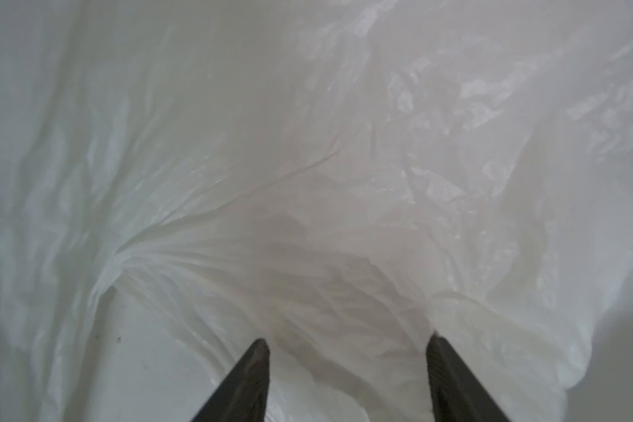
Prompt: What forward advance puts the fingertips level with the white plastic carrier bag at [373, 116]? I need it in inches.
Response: That'd be 2.2in.

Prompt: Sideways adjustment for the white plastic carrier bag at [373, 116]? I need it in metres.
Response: Probably 0.011m right.

